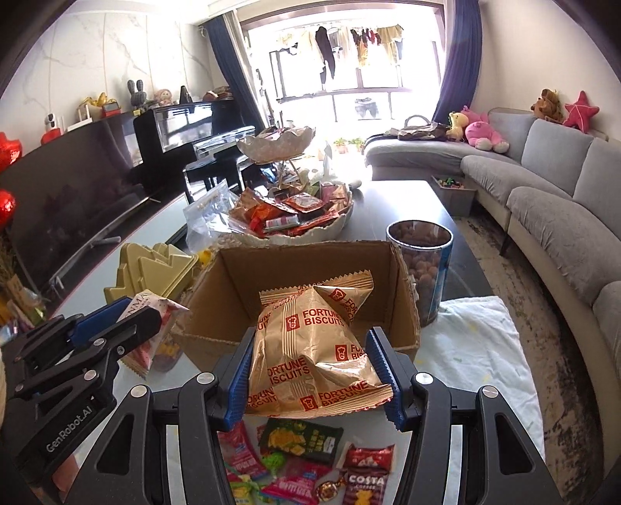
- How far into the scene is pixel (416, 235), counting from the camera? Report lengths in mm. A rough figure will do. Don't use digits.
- Three hundred forty millimetres
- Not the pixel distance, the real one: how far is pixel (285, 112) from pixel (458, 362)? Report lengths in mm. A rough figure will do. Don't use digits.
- Four thousand three hundred thirty-six millimetres
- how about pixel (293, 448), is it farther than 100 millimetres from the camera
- Yes
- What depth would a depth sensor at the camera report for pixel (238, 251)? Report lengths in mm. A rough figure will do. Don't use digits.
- Three hundred four millimetres
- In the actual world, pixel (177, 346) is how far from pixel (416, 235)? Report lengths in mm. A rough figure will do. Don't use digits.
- Four hundred twenty-five millimetres
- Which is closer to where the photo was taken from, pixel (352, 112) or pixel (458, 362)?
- Pixel (458, 362)
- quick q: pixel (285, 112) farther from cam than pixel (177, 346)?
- Yes
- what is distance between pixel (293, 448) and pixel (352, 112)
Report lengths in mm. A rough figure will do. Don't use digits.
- Four thousand two hundred seventy-four millimetres
